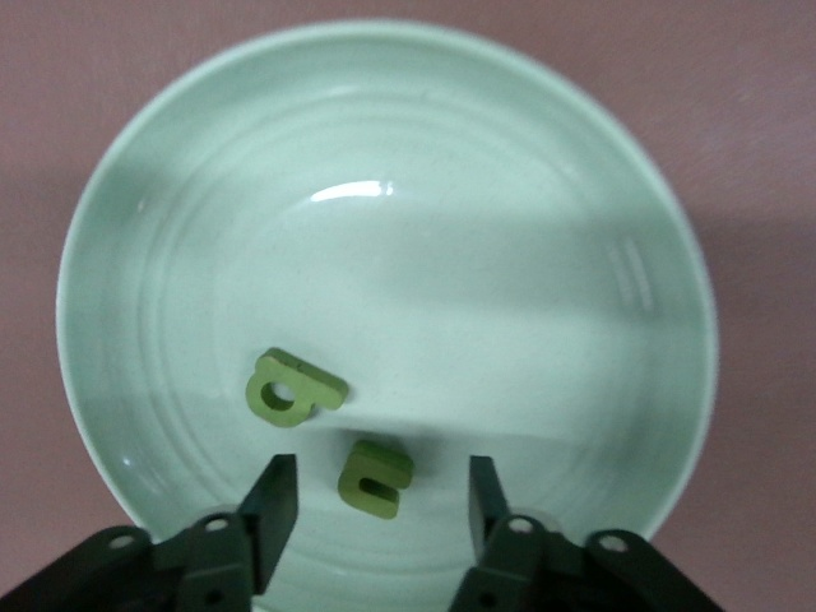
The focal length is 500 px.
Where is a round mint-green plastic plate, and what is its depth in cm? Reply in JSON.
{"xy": [384, 200], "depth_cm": 15.7}
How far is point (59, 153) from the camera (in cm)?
16.8
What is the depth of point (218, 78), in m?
0.132
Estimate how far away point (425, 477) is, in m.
0.182
